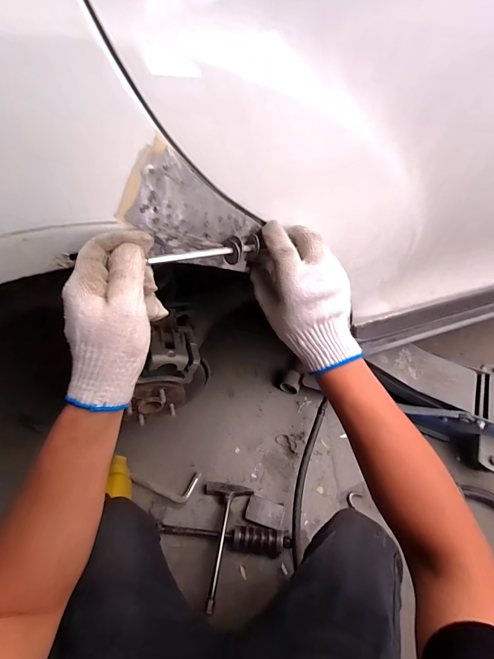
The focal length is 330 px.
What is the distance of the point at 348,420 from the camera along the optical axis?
341 millimetres

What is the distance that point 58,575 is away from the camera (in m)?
0.285

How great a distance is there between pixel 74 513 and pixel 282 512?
68.4 cm

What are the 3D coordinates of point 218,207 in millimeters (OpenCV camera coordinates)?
(-28, -118, 320)

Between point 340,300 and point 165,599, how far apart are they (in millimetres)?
556

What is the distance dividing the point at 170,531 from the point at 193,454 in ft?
0.640

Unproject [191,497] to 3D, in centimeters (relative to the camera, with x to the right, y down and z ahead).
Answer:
(-14.7, 44.2, 87.2)

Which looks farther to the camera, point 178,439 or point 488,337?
point 488,337

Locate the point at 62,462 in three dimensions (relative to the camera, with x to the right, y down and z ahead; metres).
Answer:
(-0.150, 0.108, 0.268)

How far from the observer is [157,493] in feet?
2.889

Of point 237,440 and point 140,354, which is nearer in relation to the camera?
point 140,354

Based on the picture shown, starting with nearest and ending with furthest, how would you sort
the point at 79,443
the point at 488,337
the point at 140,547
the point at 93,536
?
the point at 79,443, the point at 93,536, the point at 140,547, the point at 488,337

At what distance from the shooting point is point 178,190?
0.969 feet

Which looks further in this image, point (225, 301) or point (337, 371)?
point (225, 301)

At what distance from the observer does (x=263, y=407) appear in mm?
1021

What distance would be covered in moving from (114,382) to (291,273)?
185mm

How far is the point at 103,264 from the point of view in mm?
265

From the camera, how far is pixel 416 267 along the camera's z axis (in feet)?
1.796

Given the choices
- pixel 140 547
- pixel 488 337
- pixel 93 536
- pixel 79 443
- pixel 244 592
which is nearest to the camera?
pixel 79 443

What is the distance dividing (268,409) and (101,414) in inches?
31.20

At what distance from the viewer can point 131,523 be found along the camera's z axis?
1.925ft

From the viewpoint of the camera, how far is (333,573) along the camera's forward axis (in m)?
0.535

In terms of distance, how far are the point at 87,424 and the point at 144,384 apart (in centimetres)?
40.2
